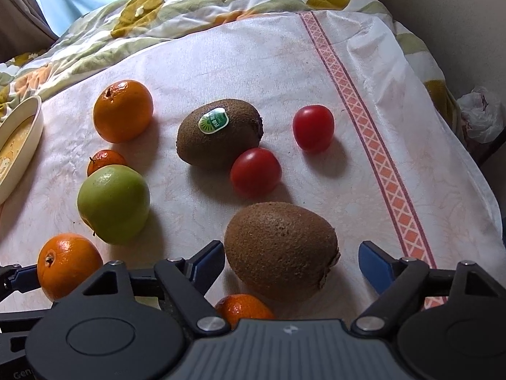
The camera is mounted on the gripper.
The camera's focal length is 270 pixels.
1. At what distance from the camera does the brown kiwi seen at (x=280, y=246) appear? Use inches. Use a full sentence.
Along the camera's viewing axis, the brown kiwi seen at (x=280, y=246) is 4.8 in out.
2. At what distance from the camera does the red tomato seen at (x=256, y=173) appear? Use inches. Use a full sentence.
Along the camera's viewing axis, the red tomato seen at (x=256, y=173) is 6.5 in out.
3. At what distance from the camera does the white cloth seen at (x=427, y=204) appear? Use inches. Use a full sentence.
Along the camera's viewing axis, the white cloth seen at (x=427, y=204) is 6.3 in out.
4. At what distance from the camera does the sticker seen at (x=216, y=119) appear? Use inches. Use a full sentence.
Along the camera's viewing axis, the sticker seen at (x=216, y=119) is 6.8 in out.
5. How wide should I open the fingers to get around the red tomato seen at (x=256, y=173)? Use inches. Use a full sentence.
Edge to edge, the red tomato seen at (x=256, y=173) spans 1.3 in.
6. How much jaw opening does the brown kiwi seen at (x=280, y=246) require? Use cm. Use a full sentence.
The true width of the brown kiwi seen at (x=280, y=246) is 5.4 cm.
